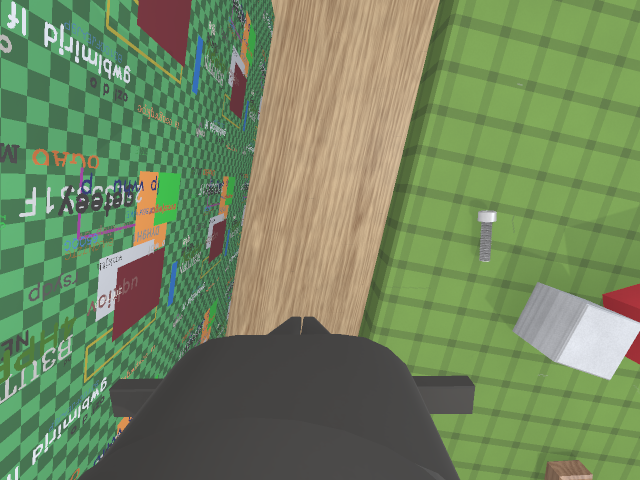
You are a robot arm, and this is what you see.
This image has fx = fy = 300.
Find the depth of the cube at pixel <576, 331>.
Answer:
6.0 inches
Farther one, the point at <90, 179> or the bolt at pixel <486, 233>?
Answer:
the point at <90, 179>
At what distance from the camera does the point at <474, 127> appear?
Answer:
6.5 inches
